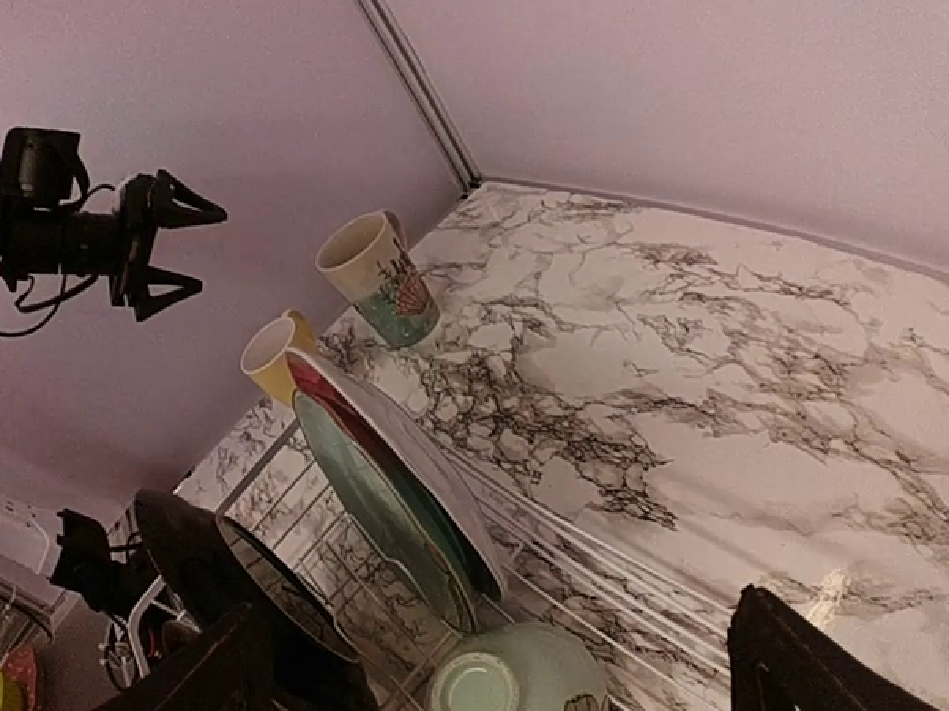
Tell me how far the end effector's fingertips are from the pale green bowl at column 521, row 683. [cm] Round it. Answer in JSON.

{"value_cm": 21}

